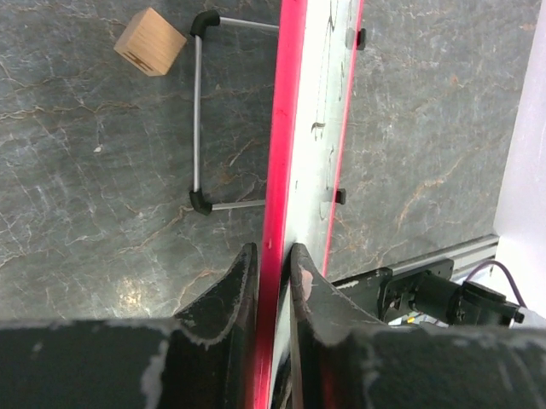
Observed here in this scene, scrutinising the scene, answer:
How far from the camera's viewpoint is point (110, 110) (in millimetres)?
257

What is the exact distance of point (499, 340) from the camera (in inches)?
1.30

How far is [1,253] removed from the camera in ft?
0.780

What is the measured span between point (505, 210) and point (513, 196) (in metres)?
0.033

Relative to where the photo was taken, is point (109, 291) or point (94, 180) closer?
point (94, 180)

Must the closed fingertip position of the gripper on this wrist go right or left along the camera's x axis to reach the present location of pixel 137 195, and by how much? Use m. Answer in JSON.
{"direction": "left", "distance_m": 0.103}

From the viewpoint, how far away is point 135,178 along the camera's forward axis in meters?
0.279

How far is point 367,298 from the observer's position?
508 millimetres

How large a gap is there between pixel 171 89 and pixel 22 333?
271 mm

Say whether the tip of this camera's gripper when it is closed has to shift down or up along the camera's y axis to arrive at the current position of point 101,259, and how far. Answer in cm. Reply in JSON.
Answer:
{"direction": "down", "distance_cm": 2.2}

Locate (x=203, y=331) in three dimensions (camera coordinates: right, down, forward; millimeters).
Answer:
(-13, 24, 70)

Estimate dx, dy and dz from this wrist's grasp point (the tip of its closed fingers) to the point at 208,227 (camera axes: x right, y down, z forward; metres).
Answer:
(-0.057, 0.002, 0.179)

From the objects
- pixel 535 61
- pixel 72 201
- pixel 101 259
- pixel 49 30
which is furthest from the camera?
pixel 535 61

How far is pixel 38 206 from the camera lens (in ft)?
0.802

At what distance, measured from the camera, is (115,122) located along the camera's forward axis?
261mm

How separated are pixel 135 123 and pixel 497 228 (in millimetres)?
753

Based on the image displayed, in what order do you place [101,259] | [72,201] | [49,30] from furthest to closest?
[101,259]
[72,201]
[49,30]

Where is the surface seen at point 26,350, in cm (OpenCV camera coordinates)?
(-2.2, 1.3, 3.3)

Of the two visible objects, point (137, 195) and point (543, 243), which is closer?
point (137, 195)

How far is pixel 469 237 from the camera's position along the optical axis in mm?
677

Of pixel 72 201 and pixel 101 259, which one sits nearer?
pixel 72 201

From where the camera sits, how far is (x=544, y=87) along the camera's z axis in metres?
0.675

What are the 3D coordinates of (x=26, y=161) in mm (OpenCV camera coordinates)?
(-156, -27, 235)

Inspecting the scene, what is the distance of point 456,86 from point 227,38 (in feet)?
1.263

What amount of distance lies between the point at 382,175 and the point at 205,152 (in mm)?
252

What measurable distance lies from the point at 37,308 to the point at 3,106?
0.137 metres

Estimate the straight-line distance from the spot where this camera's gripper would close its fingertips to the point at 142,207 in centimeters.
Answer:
17.2
